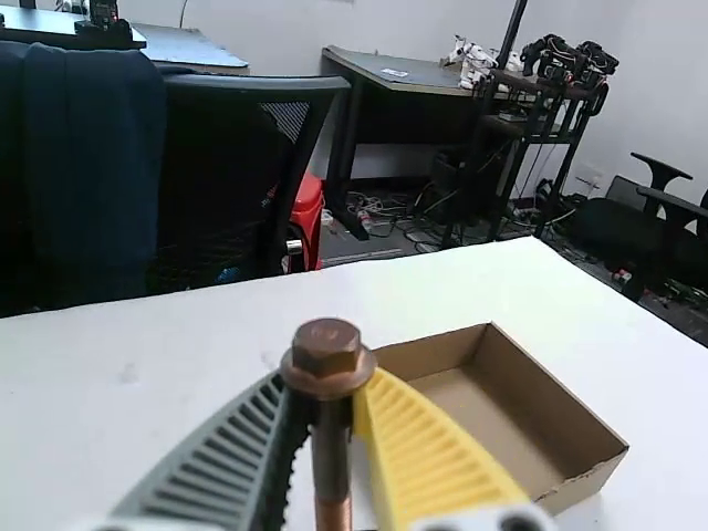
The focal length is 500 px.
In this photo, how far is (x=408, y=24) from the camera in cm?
249.8

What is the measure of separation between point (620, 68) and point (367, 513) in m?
2.896

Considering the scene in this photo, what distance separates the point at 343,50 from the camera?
2.407 m

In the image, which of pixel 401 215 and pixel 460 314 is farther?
pixel 401 215

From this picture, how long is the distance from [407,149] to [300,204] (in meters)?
1.547

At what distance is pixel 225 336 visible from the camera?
472mm

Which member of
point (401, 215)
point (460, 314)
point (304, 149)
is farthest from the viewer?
point (401, 215)

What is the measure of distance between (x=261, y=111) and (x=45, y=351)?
36.2 cm

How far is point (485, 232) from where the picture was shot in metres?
2.739

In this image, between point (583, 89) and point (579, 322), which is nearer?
point (579, 322)

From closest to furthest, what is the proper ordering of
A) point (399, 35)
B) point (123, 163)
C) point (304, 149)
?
point (123, 163)
point (304, 149)
point (399, 35)

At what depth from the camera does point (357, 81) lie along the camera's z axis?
2.490 meters

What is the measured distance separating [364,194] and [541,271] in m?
2.389

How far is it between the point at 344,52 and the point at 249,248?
6.000ft

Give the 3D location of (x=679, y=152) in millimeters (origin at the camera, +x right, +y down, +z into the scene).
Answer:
(1572, -563, 2426)

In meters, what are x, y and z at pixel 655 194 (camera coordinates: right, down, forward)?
(0.983, -0.242, 1.643)

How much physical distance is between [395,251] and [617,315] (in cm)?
186.1

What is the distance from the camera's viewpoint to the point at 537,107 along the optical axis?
86.38 inches

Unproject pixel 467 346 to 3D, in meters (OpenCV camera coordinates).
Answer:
(0.105, 0.074, 0.467)

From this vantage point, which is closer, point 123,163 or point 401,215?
point 123,163

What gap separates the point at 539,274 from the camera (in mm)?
688

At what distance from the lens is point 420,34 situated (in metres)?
2.556

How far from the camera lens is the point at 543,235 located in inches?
102.60
